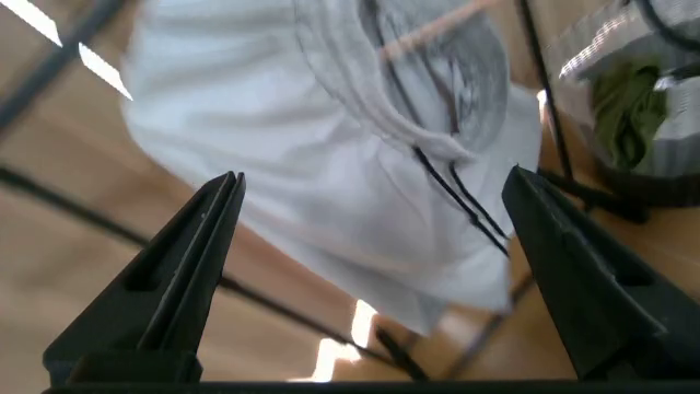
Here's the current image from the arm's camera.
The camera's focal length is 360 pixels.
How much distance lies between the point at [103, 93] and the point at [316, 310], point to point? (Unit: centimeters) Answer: 79.5 cm
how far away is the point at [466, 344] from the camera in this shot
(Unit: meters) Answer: 1.066 m
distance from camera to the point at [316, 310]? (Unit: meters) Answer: 1.096 m
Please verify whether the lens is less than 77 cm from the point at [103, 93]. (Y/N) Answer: Y
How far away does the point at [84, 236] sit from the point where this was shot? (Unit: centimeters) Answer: 66.0 cm
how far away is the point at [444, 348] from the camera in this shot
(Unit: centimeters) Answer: 109.8 cm
